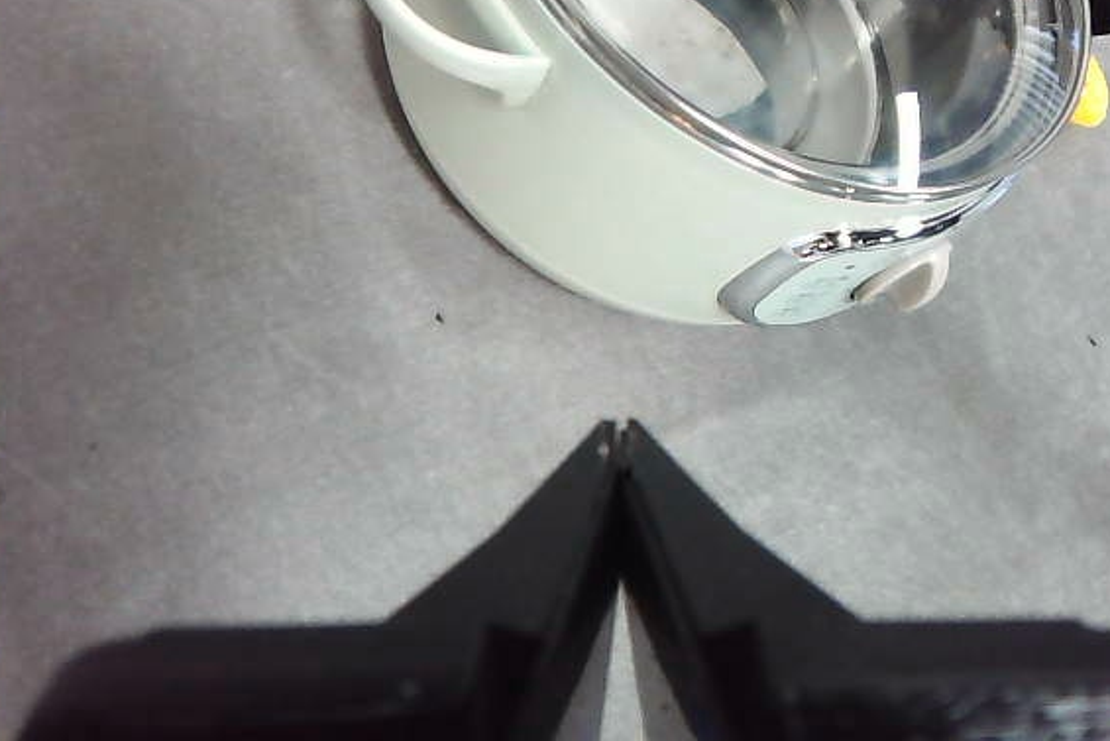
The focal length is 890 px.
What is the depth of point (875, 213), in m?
0.275
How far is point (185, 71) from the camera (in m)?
0.344
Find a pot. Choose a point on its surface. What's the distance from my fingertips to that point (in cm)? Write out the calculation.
Where the fingertips would meet: at (617, 450), depth ≈ 13.3 cm
Pot: at (566, 191), depth ≈ 29.0 cm
Ahead = object depth - fingertip depth = 29.0 - 13.3 = 15.7 cm
Right of the fingertips ≈ -1.7 cm
Down from the fingertips ≈ -5.3 cm
Distance = √(ahead² + right² + down²) = √(15.7² + (-1.7)² + (-5.3)²) = 16.7 cm
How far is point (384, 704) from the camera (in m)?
0.052
